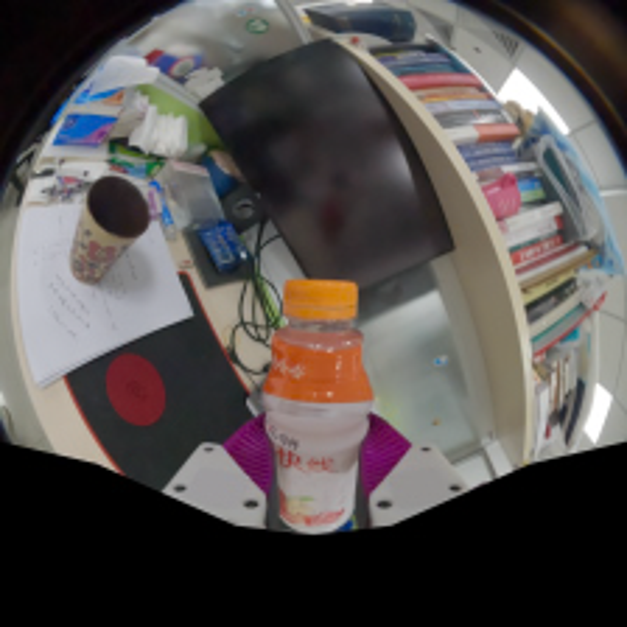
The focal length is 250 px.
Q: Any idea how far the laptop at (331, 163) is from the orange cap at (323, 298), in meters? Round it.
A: Roughly 0.39 m
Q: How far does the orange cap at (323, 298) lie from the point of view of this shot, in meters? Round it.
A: Roughly 0.10 m
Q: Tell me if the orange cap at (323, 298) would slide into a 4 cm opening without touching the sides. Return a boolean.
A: True
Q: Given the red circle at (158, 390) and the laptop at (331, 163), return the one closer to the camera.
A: The red circle
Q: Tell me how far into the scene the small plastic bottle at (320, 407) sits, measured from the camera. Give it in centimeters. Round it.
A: Roughly 10 cm
